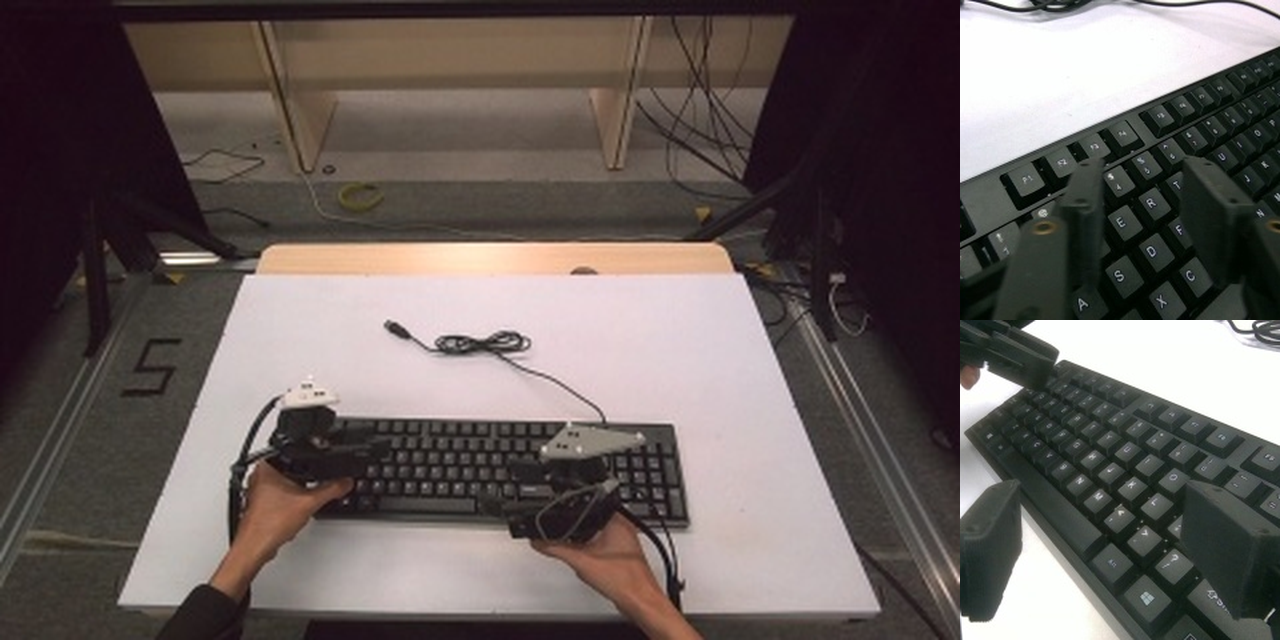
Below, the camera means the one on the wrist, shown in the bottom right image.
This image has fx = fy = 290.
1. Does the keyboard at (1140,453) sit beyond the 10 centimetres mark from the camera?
yep
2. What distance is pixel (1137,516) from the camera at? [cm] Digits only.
16.3
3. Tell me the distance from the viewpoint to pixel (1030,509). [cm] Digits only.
18.3
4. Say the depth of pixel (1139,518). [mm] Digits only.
163
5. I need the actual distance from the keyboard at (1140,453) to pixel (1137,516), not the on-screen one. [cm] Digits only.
4.5
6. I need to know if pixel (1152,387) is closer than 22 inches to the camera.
yep
